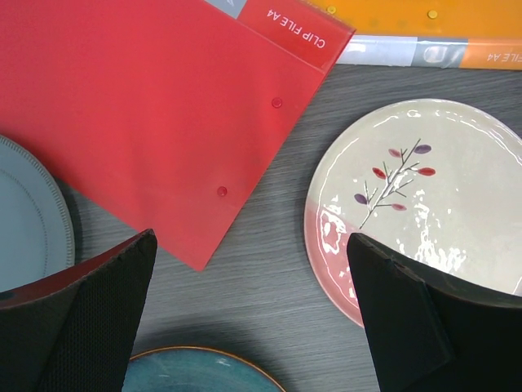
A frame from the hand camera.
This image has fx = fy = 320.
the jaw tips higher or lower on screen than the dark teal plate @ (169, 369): higher
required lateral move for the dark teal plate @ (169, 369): left
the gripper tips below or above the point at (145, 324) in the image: above
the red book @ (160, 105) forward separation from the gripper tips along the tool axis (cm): 15.7
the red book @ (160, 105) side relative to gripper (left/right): left
